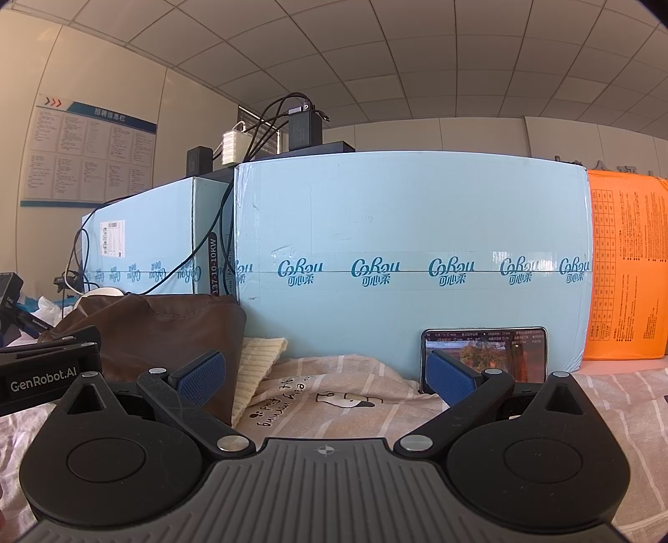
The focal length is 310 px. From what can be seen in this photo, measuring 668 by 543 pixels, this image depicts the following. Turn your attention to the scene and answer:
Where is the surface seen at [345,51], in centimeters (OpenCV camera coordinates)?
(20.3, -202.7, 225.4)

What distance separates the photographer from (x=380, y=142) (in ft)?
12.801

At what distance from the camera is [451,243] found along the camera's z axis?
328mm

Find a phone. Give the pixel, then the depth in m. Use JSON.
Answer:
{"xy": [489, 355], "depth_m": 0.311}

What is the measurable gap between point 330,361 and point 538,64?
3321 mm

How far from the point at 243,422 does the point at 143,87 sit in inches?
114.42

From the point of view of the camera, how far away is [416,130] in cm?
371.5

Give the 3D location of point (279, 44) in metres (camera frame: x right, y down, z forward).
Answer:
(-0.373, -2.007, 2.119)

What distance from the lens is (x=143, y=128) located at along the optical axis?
211.2 cm

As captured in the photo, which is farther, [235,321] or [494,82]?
[494,82]

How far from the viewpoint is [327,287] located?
0.359 m

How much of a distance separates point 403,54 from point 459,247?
2843 mm

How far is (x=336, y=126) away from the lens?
13.404 feet

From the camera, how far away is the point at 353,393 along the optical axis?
29.9cm

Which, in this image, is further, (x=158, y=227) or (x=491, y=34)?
(x=491, y=34)

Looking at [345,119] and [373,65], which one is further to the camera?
[345,119]

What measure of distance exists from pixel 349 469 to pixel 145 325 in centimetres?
33.3

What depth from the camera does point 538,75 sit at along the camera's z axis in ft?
6.805

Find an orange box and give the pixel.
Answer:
[626, 267]
